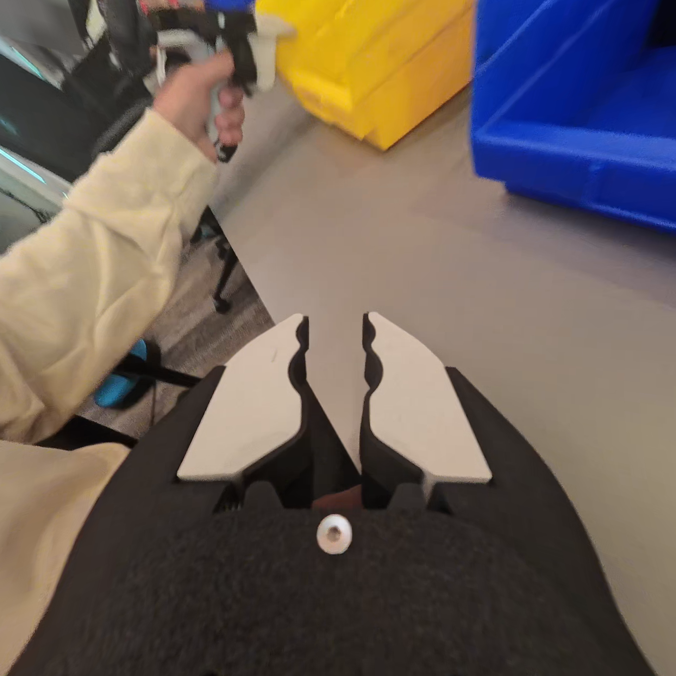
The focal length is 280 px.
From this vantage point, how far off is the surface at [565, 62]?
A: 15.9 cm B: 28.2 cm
A

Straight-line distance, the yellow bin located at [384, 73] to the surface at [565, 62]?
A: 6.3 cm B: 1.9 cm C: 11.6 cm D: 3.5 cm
C

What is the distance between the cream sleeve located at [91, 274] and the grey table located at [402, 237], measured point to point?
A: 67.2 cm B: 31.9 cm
B

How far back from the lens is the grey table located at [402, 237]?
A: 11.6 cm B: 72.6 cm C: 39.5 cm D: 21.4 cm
D

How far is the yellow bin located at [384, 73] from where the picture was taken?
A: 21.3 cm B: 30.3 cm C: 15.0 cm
A

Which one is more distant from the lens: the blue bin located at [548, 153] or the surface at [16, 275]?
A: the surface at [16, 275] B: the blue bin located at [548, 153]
A

